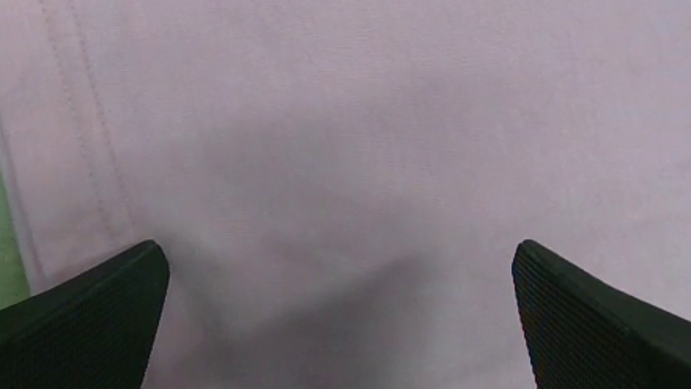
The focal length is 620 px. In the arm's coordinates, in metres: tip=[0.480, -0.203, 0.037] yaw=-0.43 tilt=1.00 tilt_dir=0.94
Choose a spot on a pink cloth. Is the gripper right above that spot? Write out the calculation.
Pink cloth: at (405, 44)
Going straight down, the gripper lands at: (318, 253)
Offset right in the picture ≈ 0.025 m
Offset up in the picture ≈ 0.059 m
Picture right, in the arm's axes = (cos(yaw), sin(yaw)) = (cos(-0.43), sin(-0.43)) = (0.909, -0.417)
Picture up, in the arm's axes = (-sin(yaw), cos(yaw)) = (0.417, 0.909)
Move = offset right · picture right + offset up · picture up = 0.025 · (0.909, -0.417) + 0.059 · (0.417, 0.909) = (0.047, 0.043) m
New position = tip + move = (0.480, -0.203) + (0.047, 0.043) = (0.527, -0.160) m
Distance to move = √(0.047² + 0.043²) = 0.064 m
Lined up (within 0.02 m)? 0.064 ≥ 0.02, so no
